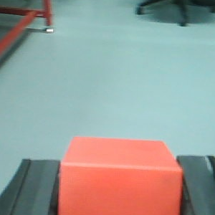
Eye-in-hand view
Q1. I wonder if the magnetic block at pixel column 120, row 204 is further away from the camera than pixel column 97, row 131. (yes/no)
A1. No.

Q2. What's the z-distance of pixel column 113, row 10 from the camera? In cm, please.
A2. 270.9cm.

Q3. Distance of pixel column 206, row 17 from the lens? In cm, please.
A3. 258.9cm.

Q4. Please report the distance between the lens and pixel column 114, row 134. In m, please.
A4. 1.582m.

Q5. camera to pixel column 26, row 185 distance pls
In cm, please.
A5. 9.7cm.

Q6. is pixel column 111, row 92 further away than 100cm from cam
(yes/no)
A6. Yes.

